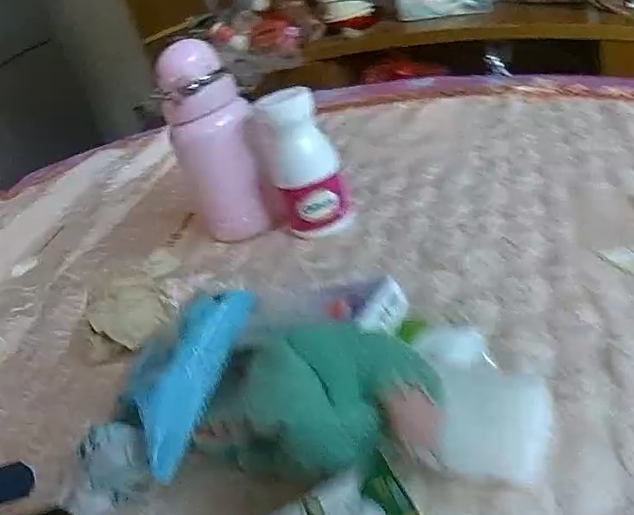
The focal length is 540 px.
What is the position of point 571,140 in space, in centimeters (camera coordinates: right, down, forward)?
(21.9, -11.8, 43.8)

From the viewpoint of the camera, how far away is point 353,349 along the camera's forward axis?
0.185 meters

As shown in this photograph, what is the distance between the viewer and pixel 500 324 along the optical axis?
10.58 inches

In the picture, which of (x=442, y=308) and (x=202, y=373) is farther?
(x=442, y=308)

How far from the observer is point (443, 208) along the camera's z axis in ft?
1.264

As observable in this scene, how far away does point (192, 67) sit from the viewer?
1.211 feet

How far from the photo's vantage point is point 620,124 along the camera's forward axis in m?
0.450

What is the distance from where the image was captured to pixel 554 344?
0.805ft

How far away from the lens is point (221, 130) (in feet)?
1.271

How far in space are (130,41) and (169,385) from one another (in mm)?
2111

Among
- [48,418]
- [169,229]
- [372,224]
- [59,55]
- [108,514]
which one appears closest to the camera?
[108,514]

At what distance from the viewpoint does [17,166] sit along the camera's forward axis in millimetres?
1667

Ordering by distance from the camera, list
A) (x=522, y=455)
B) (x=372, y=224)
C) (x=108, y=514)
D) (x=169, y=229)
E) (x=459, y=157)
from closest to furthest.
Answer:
(x=522, y=455) → (x=108, y=514) → (x=372, y=224) → (x=459, y=157) → (x=169, y=229)

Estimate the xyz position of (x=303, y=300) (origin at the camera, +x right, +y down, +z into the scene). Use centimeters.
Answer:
(-0.7, 2.2, 27.4)

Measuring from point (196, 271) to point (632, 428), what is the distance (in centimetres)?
32.8

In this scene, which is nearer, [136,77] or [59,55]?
[59,55]

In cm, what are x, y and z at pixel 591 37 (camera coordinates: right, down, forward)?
(61.5, -58.1, 110.8)

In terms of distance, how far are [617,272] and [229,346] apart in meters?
0.219

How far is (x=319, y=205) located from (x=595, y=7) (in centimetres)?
132.3

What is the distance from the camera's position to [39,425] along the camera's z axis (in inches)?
12.88

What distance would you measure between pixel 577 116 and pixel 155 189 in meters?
0.469

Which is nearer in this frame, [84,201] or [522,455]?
[522,455]

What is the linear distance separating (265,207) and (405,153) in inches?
5.80
